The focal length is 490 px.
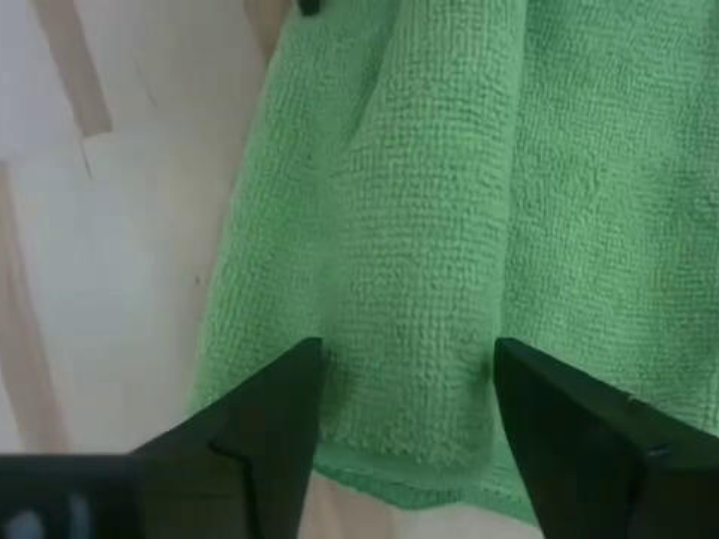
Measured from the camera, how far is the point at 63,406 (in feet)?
0.41

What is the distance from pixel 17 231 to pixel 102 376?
0.04 meters

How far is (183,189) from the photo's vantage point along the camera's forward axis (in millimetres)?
135

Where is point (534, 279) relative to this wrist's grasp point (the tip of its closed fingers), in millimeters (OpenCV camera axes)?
(39, -16, 31)

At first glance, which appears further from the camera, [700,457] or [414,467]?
[414,467]

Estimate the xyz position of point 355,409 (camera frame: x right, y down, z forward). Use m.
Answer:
(-0.001, 0.031, 0.107)

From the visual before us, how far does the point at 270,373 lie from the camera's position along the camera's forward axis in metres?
0.08

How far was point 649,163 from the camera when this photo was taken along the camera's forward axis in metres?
0.15

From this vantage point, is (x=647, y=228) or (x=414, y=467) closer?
(x=414, y=467)

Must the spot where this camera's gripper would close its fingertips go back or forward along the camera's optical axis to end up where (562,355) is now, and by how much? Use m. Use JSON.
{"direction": "forward", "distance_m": 0.031}

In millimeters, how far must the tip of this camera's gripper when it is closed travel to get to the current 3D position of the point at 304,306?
33

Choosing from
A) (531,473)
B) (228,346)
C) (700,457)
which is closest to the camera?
(700,457)

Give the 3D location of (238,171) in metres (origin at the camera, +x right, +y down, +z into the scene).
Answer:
(-0.033, -0.027, 0.134)

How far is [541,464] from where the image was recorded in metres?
0.08

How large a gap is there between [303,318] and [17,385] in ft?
0.25

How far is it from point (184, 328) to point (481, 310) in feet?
0.26

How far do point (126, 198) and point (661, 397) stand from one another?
0.16 m

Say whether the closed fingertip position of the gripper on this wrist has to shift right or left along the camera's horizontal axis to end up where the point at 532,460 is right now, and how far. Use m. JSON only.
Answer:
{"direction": "right", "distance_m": 0.020}

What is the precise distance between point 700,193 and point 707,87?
0.117ft

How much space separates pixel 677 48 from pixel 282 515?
0.579 feet

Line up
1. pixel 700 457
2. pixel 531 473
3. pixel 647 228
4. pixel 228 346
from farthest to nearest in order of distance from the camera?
pixel 647 228 → pixel 228 346 → pixel 531 473 → pixel 700 457

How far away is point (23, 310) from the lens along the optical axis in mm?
126

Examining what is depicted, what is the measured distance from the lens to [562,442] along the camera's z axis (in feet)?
0.25

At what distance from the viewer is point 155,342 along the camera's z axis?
0.13 m

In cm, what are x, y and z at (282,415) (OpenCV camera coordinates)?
(-1.1, 2.1, 7.0)

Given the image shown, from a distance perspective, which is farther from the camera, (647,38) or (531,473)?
(647,38)

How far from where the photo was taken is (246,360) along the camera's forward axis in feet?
0.41
